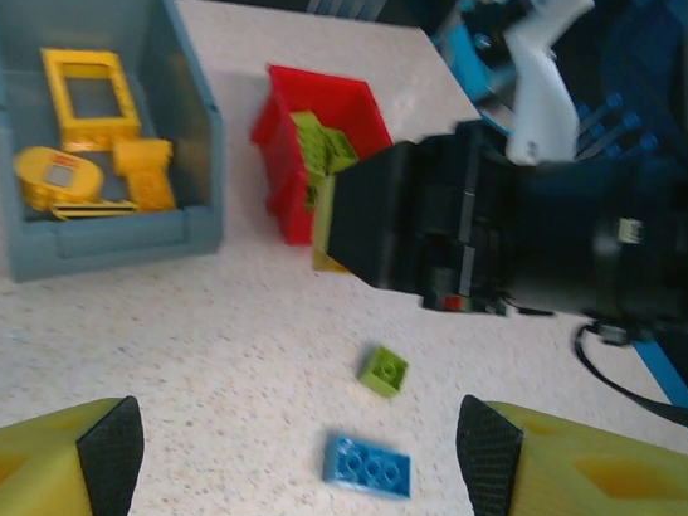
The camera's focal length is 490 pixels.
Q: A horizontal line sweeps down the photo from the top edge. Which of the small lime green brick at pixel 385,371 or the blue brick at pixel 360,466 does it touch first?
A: the small lime green brick
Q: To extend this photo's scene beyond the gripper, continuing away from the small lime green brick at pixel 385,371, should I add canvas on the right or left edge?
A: left
